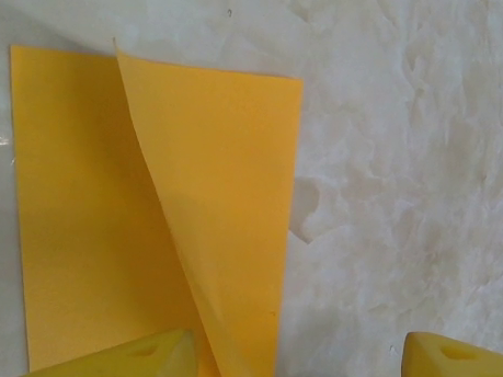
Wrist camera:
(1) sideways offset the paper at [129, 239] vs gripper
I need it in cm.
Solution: My estimate is 5.3 centimetres to the left.
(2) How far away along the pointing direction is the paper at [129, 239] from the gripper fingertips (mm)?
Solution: Approximately 44 millimetres.
